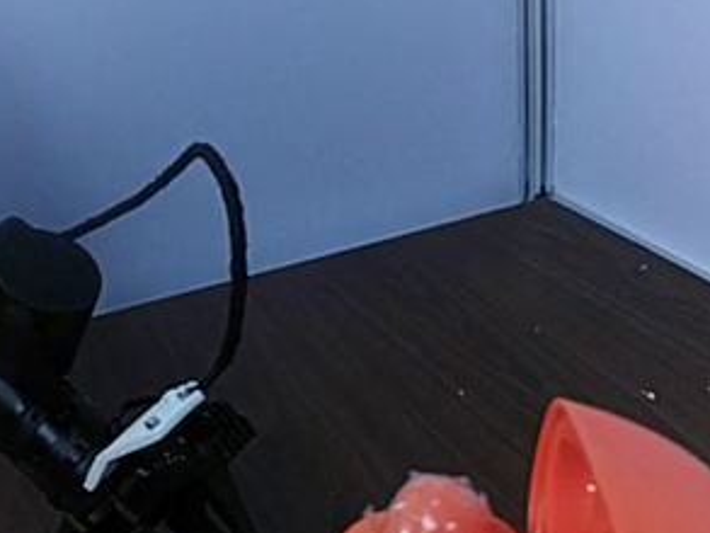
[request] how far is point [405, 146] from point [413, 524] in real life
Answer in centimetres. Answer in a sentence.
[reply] The distance from point [413, 524] to point [405, 146] is 84.2 centimetres.
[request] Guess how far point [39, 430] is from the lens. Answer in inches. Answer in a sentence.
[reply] Point [39, 430] is at a depth of 15.8 inches.
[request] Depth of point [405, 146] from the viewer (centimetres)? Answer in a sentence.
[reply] In this image, the depth of point [405, 146] is roughly 90.4 centimetres.
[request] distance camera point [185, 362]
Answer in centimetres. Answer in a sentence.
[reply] Relative to the camera, point [185, 362] sits at a depth of 67.5 centimetres.
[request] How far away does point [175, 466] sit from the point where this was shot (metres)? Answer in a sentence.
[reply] From the viewpoint of this photo, point [175, 466] is 0.358 metres away.
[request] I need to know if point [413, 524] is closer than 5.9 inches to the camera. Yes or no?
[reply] yes
